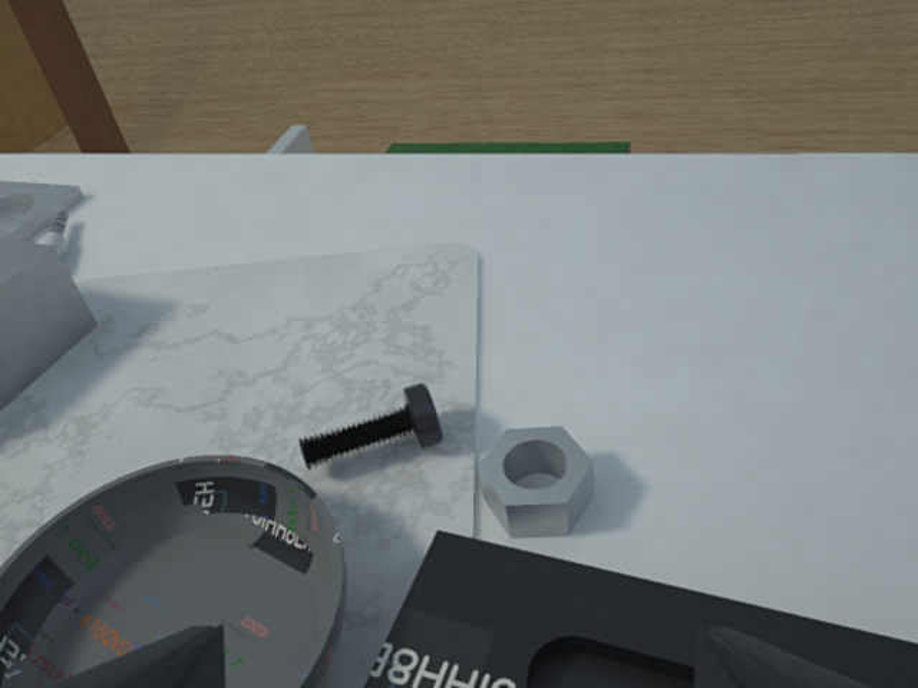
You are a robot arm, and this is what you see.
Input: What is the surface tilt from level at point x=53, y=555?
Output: 76°
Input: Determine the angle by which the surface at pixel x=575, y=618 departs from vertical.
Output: 90°
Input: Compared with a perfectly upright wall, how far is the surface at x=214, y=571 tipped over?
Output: 90°
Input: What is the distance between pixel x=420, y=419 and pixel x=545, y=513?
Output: 5.5 cm
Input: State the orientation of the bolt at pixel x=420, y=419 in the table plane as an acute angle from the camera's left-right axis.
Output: 18°
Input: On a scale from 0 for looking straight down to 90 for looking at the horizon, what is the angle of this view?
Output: 51°
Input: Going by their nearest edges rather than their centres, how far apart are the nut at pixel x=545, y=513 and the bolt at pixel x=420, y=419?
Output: 2.2 cm
